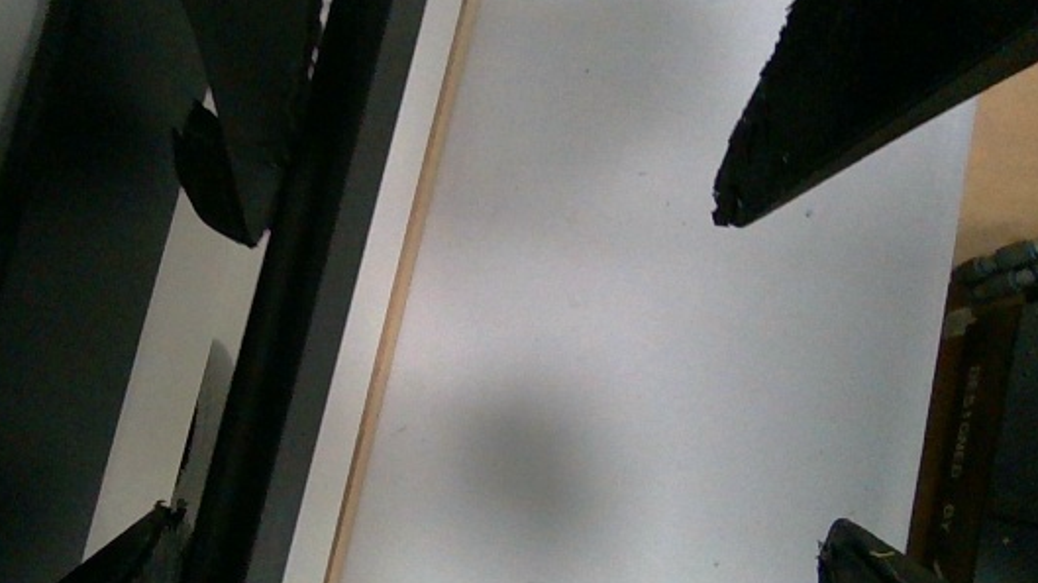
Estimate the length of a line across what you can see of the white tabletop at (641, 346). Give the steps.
True size: about 15.4 cm
Edges: (406, 307), (929, 394)
Size in pixels = sqrt((929 - 406)^2 + (394 - 307)^2) = 530 px
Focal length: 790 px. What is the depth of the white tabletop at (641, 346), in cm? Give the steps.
Depth = focal length * true size / size in pixels = 790 * 15.4 / 530 = 23.0 cm
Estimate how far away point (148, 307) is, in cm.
11.3
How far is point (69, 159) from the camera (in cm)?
9.2
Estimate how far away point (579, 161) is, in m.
0.25
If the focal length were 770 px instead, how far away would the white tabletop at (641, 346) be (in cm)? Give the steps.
Depth = focal length * true size / size in pixels = 770 * 15.4 / 530 = 22.4 cm
